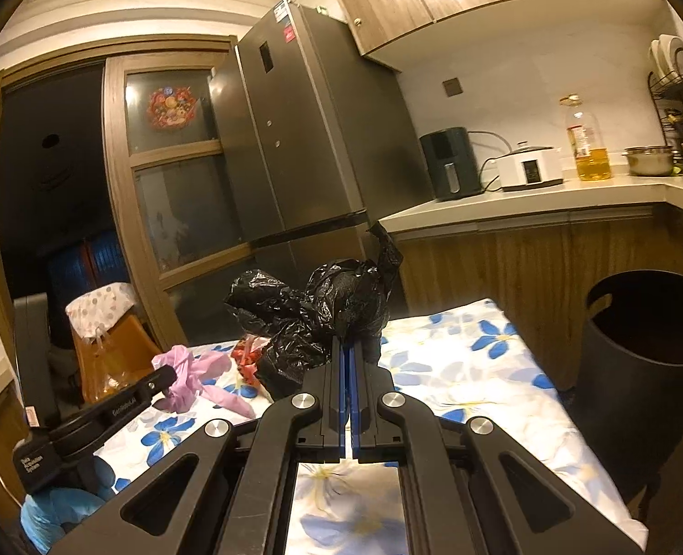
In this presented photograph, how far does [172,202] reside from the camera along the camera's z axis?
45.72 inches

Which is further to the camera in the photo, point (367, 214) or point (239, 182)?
point (239, 182)

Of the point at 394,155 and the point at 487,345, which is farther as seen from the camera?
the point at 394,155

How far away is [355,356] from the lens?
0.377 ft

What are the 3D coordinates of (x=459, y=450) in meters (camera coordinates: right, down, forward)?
(0.034, 0.050, 0.065)

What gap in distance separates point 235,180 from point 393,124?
2.632 feet

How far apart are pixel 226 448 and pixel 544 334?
0.961m

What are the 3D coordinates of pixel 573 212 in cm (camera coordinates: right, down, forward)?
(63.2, -17.8, 55.8)

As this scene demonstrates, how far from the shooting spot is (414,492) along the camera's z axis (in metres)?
0.049

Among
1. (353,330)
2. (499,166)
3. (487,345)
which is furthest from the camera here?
(499,166)

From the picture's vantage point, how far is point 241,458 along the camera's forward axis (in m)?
0.067

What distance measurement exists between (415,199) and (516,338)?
0.953m

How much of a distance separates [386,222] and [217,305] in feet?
3.035

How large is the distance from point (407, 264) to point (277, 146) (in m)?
0.662

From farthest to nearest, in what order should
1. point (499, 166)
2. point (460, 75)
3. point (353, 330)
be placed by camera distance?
point (460, 75)
point (499, 166)
point (353, 330)

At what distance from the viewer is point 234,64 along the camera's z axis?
96.8cm

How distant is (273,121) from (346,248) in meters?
0.579

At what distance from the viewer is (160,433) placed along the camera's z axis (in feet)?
1.008

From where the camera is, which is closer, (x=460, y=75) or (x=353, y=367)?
(x=353, y=367)

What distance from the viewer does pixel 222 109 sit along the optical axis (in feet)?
3.753

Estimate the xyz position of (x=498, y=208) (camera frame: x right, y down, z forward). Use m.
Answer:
(0.444, -0.197, 0.694)

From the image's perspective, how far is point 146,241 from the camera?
3.419 ft

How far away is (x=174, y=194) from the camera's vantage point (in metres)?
1.169
